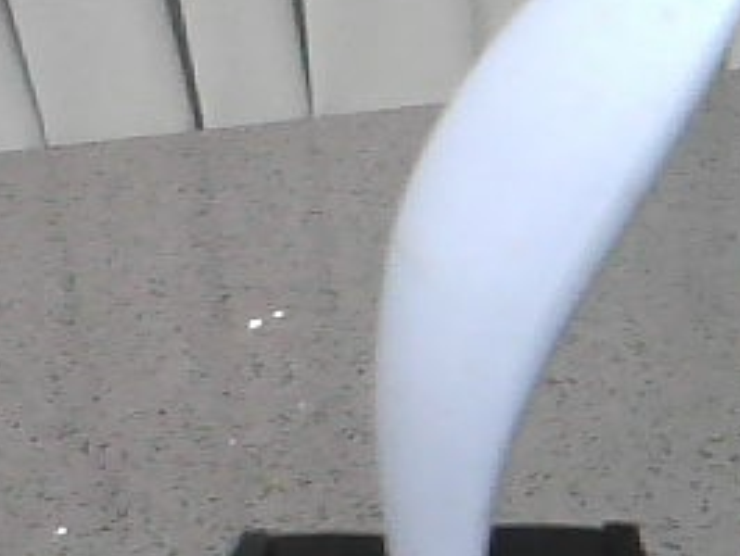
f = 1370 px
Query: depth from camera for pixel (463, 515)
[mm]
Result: 91 millimetres
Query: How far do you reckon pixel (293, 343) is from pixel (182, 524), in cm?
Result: 11.0 centimetres
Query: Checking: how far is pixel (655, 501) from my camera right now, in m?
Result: 0.496 metres
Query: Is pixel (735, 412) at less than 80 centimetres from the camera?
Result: yes
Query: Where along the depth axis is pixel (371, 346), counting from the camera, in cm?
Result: 58.8 centimetres
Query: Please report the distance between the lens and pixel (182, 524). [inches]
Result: 19.9 inches
